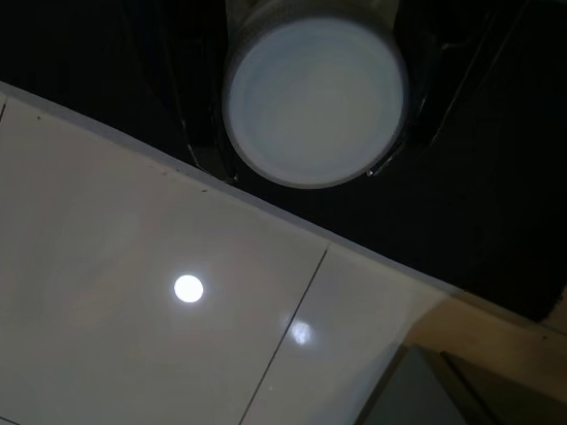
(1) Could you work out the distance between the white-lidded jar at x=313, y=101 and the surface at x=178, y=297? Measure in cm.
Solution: 72.7
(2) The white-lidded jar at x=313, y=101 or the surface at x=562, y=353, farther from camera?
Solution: surface at x=562, y=353
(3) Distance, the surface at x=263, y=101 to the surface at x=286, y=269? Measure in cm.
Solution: 68.1
